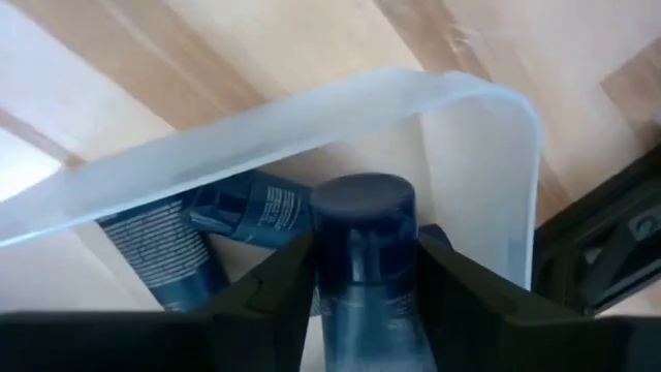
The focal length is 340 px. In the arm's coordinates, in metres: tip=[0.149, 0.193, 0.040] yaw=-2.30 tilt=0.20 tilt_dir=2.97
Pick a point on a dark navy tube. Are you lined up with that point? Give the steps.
Dark navy tube: pixel (360, 223)
Where the gripper would land: (362, 244)
Gap right in the image ≈ -0.005 m
Gap up in the image ≈ 0.024 m
Image right, in the arm's axes = (cos(yaw), sin(yaw)) = (cos(-2.30), sin(-2.30)) = (-0.666, -0.746)
Image up, in the arm's axes = (-sin(yaw), cos(yaw)) = (0.746, -0.666)
Move = gap right · image right + gap up · image up = -0.005 · (-0.666, -0.746) + 0.024 · (0.746, -0.666) = (0.021, -0.012) m
Target = tip + move = (0.149, 0.193) + (0.021, -0.012) = (0.170, 0.181) m
Length of the move = √(0.021² + (-0.012)²) = 0.024 m
Lined up (within 0.02 m)? 0.024 ≥ 0.02, so no
